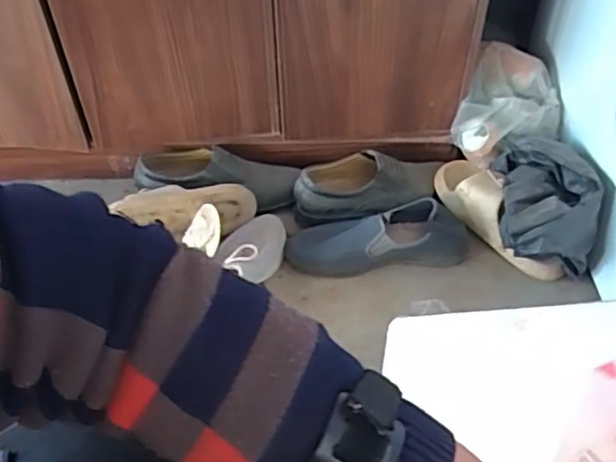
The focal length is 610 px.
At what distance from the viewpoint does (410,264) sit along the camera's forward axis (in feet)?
2.991

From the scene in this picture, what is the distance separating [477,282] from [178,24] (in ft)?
1.859

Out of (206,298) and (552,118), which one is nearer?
(206,298)

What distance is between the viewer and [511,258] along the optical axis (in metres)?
0.899

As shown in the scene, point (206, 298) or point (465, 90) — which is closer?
point (206, 298)

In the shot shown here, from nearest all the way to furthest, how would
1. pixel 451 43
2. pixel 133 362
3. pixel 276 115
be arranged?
pixel 133 362, pixel 451 43, pixel 276 115

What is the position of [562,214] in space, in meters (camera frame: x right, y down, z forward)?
(0.323, -0.021, 0.776)

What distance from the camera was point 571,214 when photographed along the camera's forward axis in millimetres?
772

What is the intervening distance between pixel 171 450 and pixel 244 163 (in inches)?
29.65

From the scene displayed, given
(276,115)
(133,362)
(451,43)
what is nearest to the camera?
(133,362)

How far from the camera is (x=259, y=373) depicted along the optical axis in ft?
0.881

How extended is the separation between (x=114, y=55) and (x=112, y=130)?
122mm

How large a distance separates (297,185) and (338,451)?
2.214ft

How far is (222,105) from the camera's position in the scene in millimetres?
948

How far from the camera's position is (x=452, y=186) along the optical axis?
96.8 cm

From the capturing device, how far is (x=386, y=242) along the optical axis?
863 millimetres

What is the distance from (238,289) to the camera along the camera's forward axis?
30.1 cm

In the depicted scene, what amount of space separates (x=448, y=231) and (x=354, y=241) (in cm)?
14.5

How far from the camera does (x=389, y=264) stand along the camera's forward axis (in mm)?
911

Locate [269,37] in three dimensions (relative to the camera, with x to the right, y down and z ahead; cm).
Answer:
(-5.6, -27.9, 87.9)

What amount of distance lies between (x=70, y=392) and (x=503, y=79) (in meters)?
0.833

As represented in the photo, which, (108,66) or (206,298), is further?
(108,66)

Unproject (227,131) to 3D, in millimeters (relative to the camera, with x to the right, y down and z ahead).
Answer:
(-128, -159, 977)
